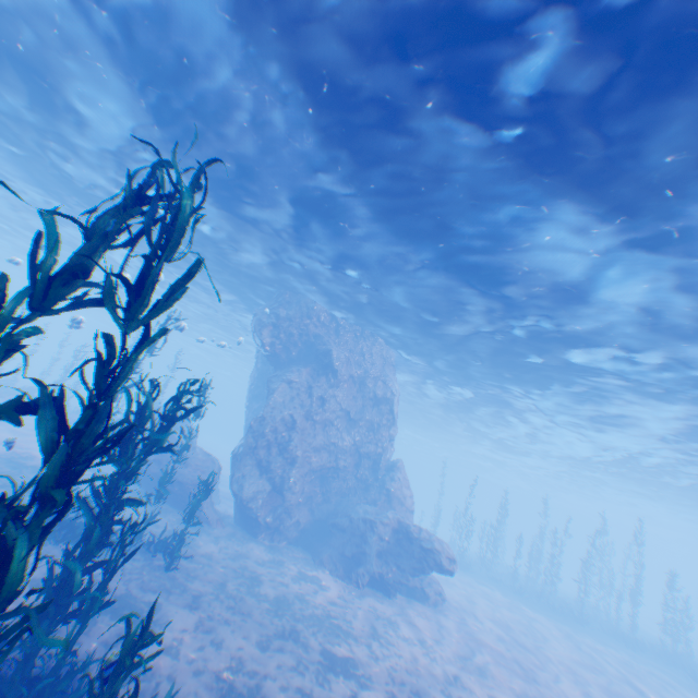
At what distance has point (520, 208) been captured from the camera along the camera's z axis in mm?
9797

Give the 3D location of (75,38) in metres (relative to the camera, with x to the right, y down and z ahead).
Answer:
(-7.73, -8.78, 9.88)

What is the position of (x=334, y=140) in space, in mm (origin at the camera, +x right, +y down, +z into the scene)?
(-418, -5928, 9906)

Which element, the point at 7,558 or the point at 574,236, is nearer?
the point at 7,558

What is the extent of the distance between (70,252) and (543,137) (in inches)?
1472

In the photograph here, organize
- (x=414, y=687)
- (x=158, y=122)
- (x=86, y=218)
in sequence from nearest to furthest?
(x=414, y=687) < (x=158, y=122) < (x=86, y=218)

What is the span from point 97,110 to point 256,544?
18051 mm

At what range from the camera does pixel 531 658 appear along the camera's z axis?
14633 mm

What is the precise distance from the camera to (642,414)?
63.9 feet

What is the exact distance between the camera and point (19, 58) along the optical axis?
11367mm

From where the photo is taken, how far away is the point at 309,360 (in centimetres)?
2077

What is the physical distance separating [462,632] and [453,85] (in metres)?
19.0

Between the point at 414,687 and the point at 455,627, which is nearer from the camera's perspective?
the point at 414,687

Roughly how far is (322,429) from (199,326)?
27.8 metres

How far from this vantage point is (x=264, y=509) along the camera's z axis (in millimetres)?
16656

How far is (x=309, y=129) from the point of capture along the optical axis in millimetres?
9875

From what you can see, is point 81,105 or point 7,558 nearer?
point 7,558

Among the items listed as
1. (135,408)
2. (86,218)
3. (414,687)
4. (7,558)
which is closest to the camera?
(7,558)

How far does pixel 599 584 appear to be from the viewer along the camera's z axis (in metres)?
30.5

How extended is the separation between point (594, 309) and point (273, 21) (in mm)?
13002

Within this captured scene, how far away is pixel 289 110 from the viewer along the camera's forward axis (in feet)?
31.3

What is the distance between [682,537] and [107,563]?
8418 centimetres

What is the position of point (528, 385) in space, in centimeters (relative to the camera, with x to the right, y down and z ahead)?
(1104, 225, 2148)
